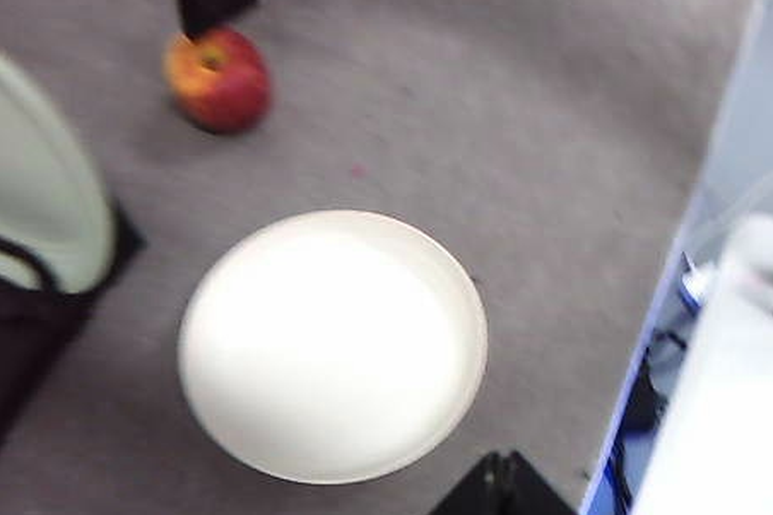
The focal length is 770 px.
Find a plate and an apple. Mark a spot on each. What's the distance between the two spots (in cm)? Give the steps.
Plate: pixel (336, 341), depth: about 54.1 cm
Apple: pixel (218, 76), depth: about 57.5 cm
Gap in the image plane: about 21.6 cm
Depth gap = 57.5 - 54.1 = 3.4 cm
Distance = sqrt(gap in the image plane^2 + depth gap^2) = sqrt(21.6^2 + 3.4^2) = 21.9 cm
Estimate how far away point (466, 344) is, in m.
0.543
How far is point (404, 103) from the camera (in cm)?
64.8
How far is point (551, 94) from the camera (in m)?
0.657
